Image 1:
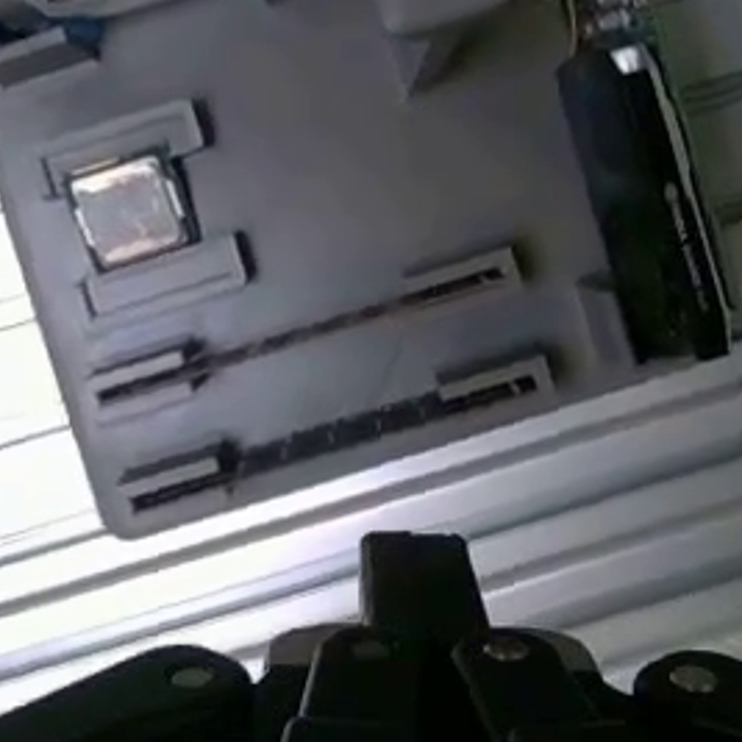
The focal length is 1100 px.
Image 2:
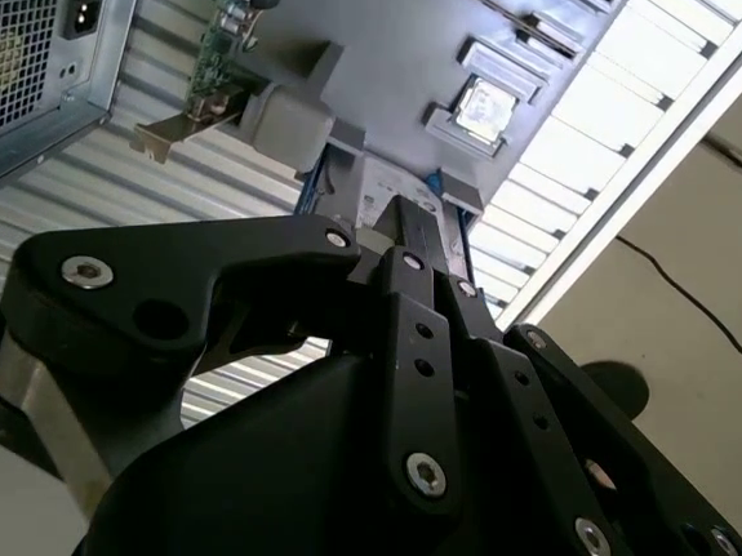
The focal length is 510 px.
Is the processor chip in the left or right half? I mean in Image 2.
right

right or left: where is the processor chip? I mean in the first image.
left

